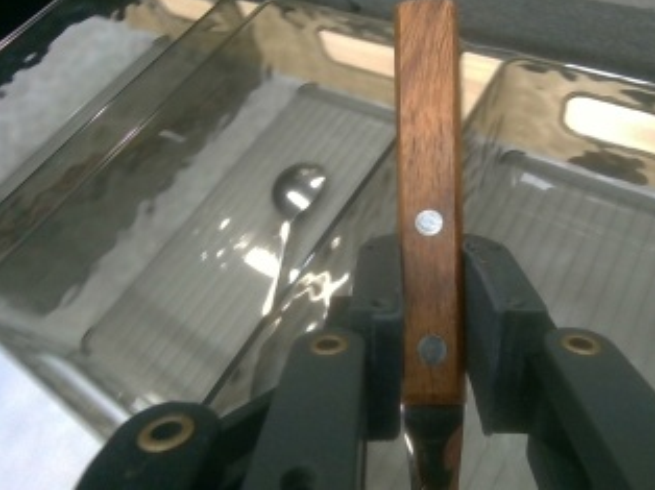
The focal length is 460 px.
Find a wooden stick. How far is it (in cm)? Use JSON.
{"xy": [428, 57], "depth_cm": 9.2}
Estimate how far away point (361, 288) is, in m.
0.080
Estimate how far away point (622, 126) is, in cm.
24.5
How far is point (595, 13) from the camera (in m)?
1.279
